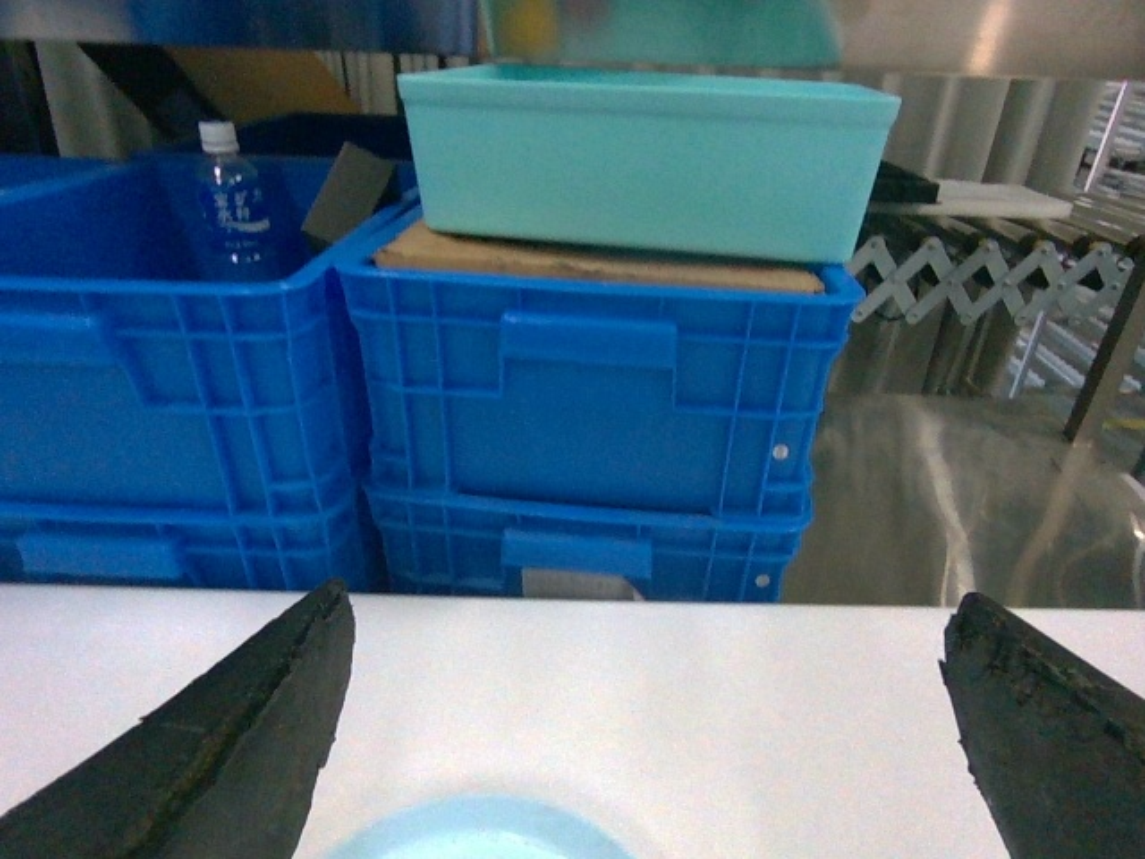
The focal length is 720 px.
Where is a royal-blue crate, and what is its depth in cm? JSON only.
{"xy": [559, 392], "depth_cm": 44.7}
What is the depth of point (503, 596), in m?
0.529
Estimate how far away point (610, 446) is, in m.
0.466
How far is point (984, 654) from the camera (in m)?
0.090
